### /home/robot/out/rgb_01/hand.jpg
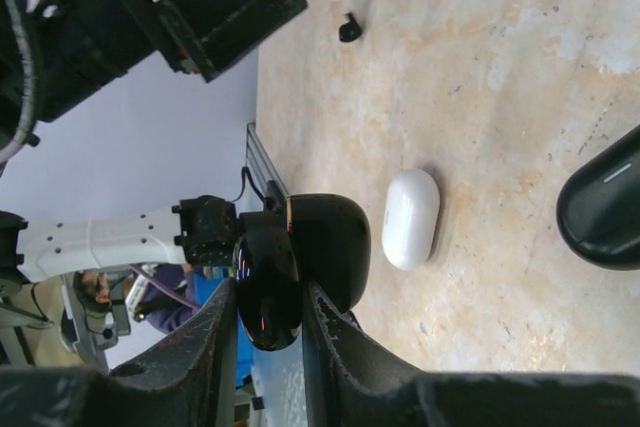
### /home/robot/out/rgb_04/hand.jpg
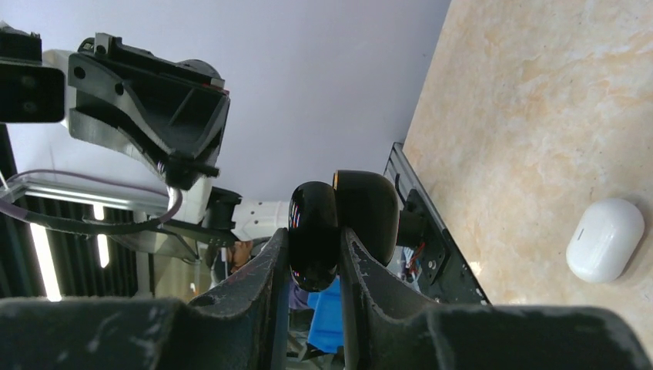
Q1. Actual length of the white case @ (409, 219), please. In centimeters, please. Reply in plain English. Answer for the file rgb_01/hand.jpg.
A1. Around 6.5 cm long.

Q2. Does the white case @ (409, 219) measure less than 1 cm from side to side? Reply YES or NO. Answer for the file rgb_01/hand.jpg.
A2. NO

